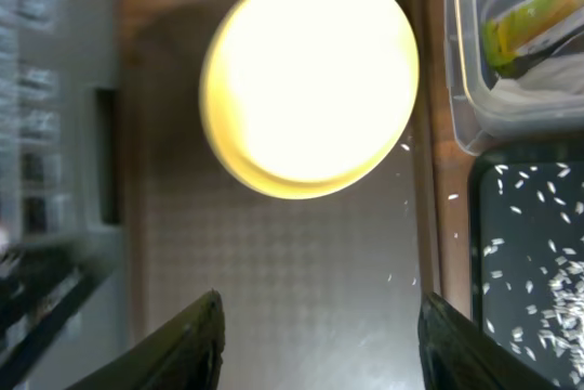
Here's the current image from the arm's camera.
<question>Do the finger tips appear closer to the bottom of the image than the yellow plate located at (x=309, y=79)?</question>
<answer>Yes.</answer>
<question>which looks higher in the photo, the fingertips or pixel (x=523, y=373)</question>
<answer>The fingertips are higher in the photo.</answer>
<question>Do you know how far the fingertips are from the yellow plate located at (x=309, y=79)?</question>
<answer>I estimate 24.1cm.</answer>
